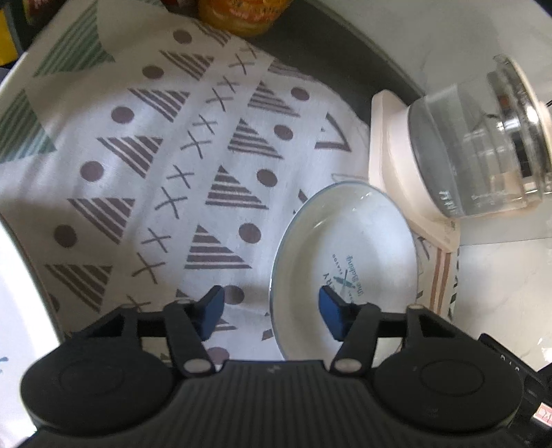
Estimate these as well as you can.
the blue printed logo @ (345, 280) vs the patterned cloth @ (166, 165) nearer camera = the patterned cloth
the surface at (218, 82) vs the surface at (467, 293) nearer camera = the surface at (218, 82)
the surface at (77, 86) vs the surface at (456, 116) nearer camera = the surface at (77, 86)
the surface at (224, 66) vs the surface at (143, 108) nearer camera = the surface at (143, 108)
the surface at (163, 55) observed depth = 166 mm
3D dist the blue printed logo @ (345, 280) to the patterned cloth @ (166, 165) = 180 mm
